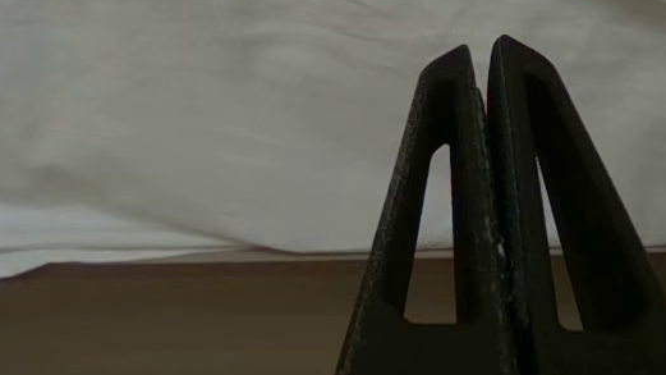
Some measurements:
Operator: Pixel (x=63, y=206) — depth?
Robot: 61.2 cm
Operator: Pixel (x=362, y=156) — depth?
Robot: 56.2 cm
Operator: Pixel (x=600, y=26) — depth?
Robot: 48.8 cm
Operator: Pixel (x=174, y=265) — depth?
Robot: 62.0 cm
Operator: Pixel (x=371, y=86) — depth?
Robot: 53.0 cm
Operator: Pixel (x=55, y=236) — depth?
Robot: 62.1 cm
